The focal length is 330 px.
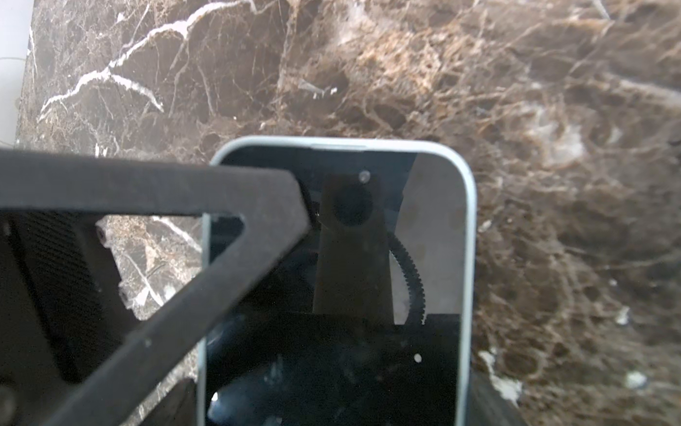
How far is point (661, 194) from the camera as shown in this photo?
0.261 ft

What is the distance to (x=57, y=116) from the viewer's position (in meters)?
0.29

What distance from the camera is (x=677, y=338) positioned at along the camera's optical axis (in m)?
0.08

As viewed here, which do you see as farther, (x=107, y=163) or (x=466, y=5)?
(x=466, y=5)

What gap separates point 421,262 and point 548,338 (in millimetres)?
39

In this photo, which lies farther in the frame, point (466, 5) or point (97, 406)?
point (466, 5)

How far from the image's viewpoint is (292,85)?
14.1cm

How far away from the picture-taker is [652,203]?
8.0 cm

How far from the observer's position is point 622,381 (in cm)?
8.2

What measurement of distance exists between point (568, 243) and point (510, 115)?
1.44 inches

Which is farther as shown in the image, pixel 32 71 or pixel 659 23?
pixel 32 71

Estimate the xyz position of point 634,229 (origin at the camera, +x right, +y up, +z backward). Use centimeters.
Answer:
(7.1, -0.4, -8.2)

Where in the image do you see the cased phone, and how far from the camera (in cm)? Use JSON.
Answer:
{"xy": [333, 321], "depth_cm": 8.8}

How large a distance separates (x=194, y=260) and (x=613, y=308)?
0.556ft

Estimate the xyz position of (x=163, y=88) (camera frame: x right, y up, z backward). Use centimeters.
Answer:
(-11.0, 7.2, -19.6)

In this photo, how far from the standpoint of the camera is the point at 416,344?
0.286ft

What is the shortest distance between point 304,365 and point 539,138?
0.09m

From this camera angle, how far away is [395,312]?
0.09m
